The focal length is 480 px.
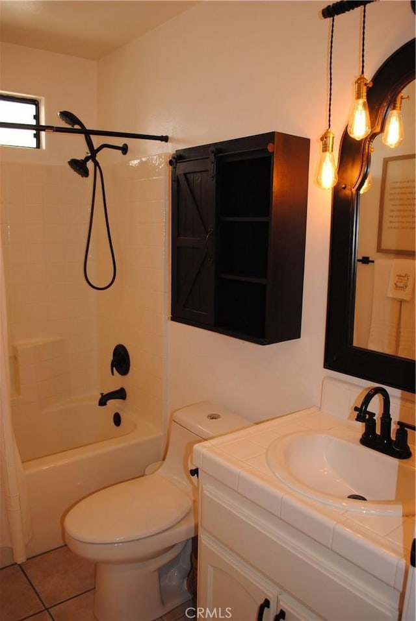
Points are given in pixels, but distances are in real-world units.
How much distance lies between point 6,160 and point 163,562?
7.38 feet

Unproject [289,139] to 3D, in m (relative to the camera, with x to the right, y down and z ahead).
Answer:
(0.28, -0.59, 1.64)

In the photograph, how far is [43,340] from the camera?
116 inches

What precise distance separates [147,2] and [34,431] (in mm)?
2326

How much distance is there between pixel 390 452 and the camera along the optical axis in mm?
1387

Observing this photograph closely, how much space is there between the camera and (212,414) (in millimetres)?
2082

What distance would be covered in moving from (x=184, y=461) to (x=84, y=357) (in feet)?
4.43

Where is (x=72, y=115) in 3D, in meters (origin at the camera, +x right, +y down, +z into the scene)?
(-0.64, -0.92, 2.24)

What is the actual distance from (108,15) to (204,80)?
0.58 metres

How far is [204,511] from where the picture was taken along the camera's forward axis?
148 centimetres

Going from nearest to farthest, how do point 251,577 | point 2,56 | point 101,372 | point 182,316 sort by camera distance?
point 251,577, point 182,316, point 2,56, point 101,372

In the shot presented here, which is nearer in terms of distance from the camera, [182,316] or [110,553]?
[110,553]

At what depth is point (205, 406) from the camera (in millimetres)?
2182

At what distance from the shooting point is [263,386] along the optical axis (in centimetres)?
199

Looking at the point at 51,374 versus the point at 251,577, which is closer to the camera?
the point at 251,577

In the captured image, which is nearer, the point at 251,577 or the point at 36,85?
the point at 251,577

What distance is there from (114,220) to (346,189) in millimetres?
1645

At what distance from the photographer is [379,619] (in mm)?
1012

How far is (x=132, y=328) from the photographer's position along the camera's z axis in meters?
2.77

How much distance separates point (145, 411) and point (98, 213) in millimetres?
1256

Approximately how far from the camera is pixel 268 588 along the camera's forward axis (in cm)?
127

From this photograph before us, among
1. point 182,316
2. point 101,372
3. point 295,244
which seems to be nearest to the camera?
point 295,244

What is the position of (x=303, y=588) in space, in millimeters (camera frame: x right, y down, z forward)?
(232, 676, 1157)
